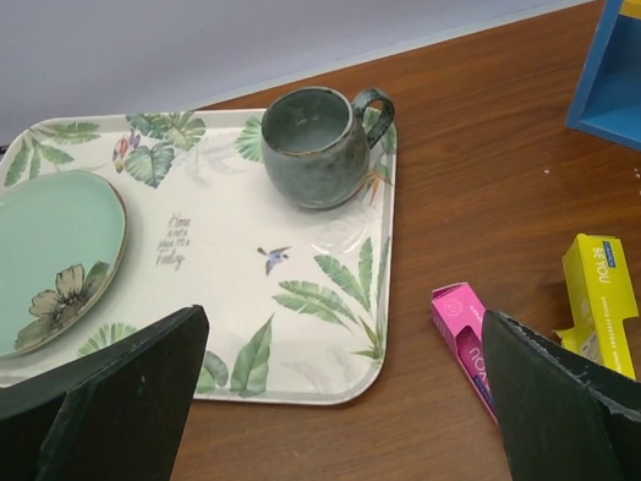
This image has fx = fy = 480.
Would the right arm have the shorter reach to the green plate at [47, 245], if arms stood at the photo's left and right edges?
no
From the point of view of a person staring straight into this camera, is the green plate at [47, 245] toward their right or left?
right
